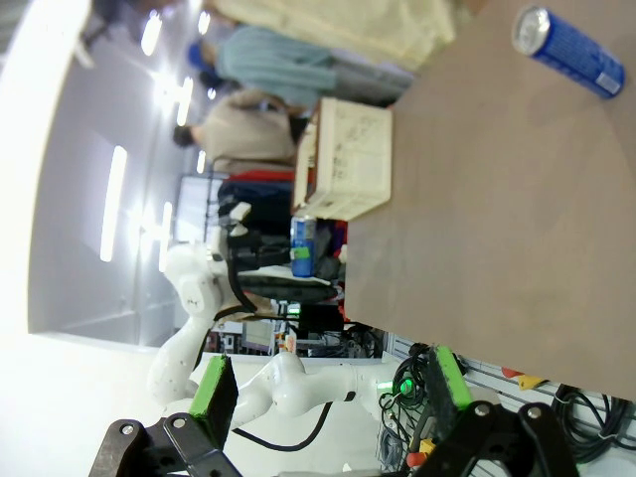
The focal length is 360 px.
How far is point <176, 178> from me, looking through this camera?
161.9 inches, roughly.

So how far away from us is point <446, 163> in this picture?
It's about 25.0 inches away.

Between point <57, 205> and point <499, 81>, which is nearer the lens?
Point <499, 81>.

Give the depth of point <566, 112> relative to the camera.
Estimated at 13.5 inches.

